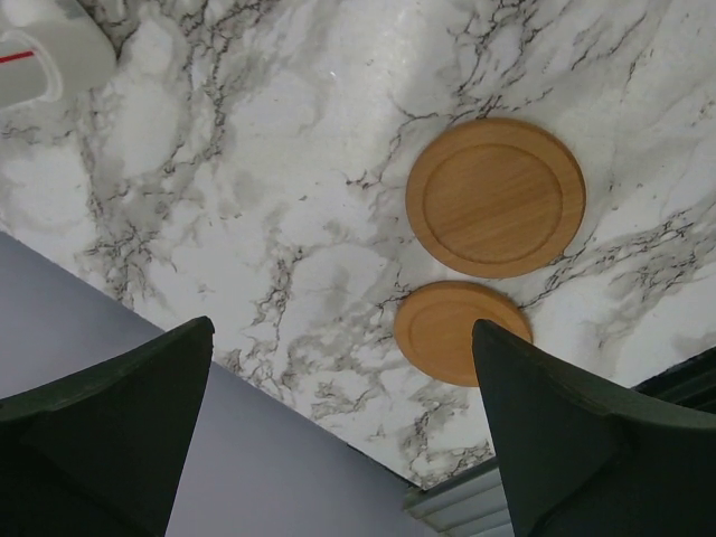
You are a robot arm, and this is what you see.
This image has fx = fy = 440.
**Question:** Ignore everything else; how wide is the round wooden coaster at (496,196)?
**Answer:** 9 centimetres

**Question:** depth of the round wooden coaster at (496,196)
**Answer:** 22 centimetres

